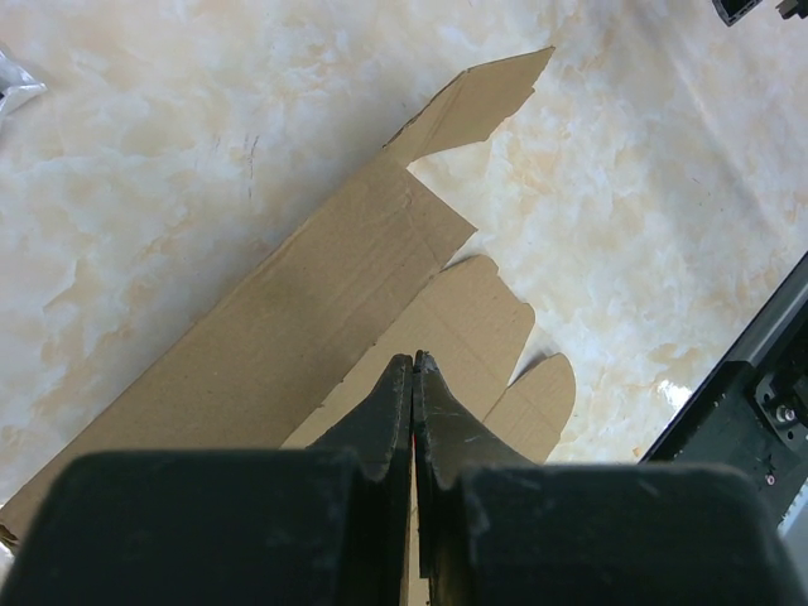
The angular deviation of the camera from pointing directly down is 21°.
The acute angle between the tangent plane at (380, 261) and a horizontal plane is 16°.
